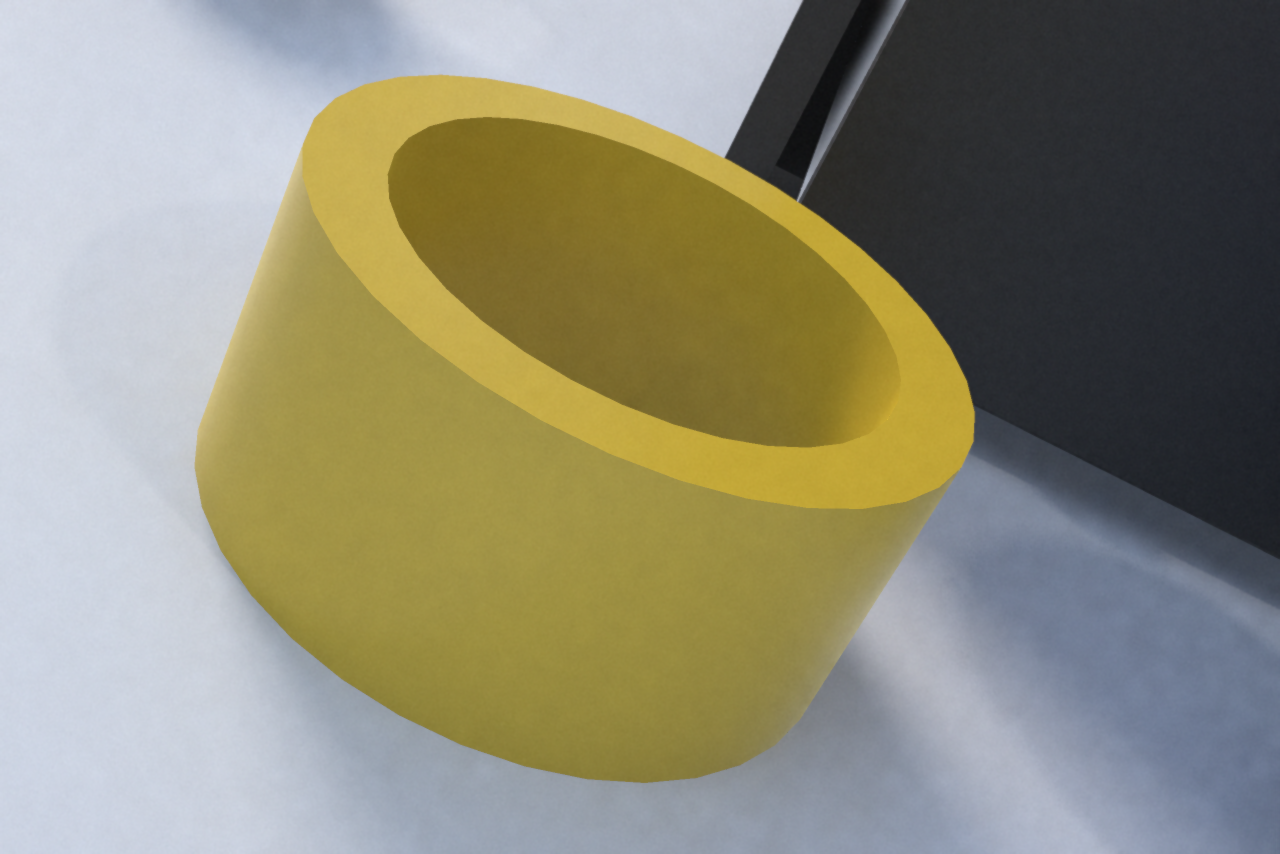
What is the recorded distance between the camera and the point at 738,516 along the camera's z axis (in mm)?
216

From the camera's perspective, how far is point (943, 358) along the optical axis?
0.268 meters

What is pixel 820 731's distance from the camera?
0.267 metres

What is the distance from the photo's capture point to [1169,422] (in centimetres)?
34.1

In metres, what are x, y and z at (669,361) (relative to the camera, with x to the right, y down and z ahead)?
(0.005, -0.011, 0.300)

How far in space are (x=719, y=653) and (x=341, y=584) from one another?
0.048 m

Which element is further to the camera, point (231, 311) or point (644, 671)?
point (231, 311)

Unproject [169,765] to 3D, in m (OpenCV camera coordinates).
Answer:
(-0.054, 0.039, 0.211)

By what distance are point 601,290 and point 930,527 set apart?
0.077 meters

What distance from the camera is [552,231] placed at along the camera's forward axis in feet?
0.952

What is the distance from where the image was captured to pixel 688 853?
0.770 ft

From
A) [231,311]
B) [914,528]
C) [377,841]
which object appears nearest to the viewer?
[377,841]

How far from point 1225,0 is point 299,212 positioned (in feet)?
0.537

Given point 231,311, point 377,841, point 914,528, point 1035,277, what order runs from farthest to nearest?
point 1035,277, point 231,311, point 914,528, point 377,841

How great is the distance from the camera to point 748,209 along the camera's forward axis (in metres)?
0.285

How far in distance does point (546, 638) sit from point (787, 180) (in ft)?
0.675

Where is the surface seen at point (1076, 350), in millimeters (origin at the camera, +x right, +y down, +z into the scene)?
(80, -14, 338)

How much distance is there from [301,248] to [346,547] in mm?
37

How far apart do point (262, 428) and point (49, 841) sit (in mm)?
61

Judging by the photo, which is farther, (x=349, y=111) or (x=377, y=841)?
(x=349, y=111)

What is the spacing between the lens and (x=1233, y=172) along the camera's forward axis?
0.318m

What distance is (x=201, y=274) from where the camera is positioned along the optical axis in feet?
0.970
